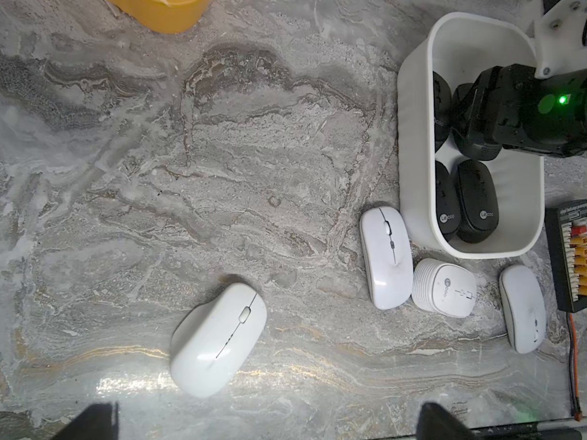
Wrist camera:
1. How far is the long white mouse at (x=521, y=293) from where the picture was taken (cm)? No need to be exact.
I'd say 43 cm.
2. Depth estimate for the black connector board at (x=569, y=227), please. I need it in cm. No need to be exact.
I'd say 46 cm.
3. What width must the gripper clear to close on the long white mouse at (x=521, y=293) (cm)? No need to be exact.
Best guess: 6 cm.
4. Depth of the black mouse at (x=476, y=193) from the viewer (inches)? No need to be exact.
That's 16 in.
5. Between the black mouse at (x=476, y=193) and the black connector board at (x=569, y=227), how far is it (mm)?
It comes to 187 mm.
